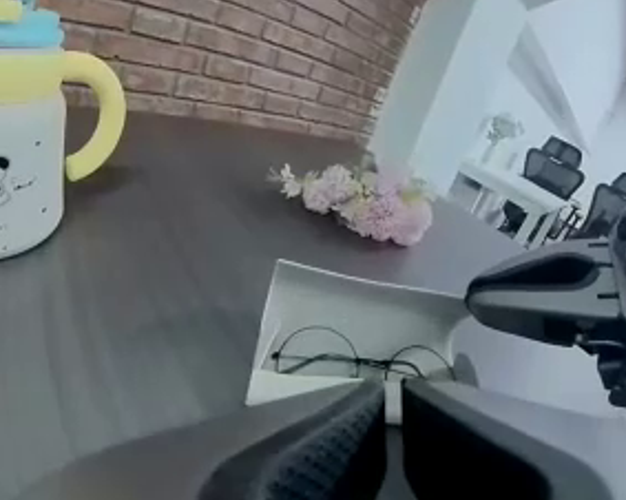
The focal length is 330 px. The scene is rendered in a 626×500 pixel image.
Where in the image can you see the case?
[339,306]

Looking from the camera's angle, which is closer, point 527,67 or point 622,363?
point 622,363

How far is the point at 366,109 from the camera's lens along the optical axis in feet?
3.536

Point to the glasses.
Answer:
(363, 368)

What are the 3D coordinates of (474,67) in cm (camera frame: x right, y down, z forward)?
(55.4, -65.4, 98.8)

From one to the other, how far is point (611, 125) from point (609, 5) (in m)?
2.508

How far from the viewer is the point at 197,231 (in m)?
0.322

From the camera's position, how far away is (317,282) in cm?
20.6

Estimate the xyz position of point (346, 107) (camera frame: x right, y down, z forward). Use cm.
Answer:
(9.6, -46.2, 102.1)

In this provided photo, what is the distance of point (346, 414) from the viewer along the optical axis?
0.084 meters

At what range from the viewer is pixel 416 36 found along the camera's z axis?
0.960 metres

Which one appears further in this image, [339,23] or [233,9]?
[339,23]

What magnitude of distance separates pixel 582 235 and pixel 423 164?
75.97 inches

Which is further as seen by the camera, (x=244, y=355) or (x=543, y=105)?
(x=543, y=105)

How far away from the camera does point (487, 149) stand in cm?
169.7

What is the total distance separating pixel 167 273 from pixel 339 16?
34.48 inches

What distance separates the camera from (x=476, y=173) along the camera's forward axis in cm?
159.0

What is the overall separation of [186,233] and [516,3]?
1.365m

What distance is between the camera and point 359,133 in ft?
3.694
